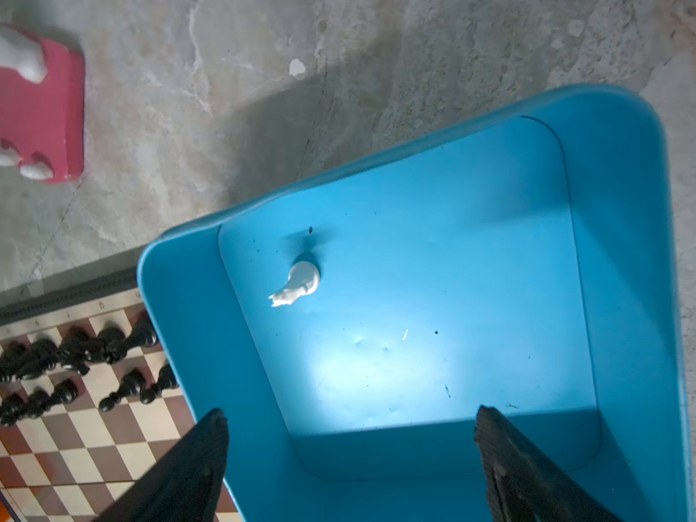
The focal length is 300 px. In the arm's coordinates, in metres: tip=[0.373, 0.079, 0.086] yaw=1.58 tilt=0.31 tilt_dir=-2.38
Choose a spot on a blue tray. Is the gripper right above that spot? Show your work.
Blue tray: at (626, 226)
Spot straight below the gripper: (375, 317)
Error right in the image: about 0.089 m
Error up in the image: about 0.057 m
Image right, in the arm's axes = (cos(yaw), sin(yaw)) = (cos(1.58), sin(1.58)) = (-0.009, 1.000)
Image up, in the arm's axes = (-sin(yaw), cos(yaw)) = (-1.000, -0.009)
Move = error right * image right + error up * image up = 0.089 * (-0.009, 1.000) + 0.057 * (-1.000, -0.009) = (-0.058, 0.088) m
Goal = tip + move = (0.373, 0.079) + (-0.058, 0.088) = (0.315, 0.167) m
Distance to move = sqrt((-0.058)^2 + 0.088^2) = 0.105 m
Lined up (within 0.02 m)? 0.105 >= 0.02, so no
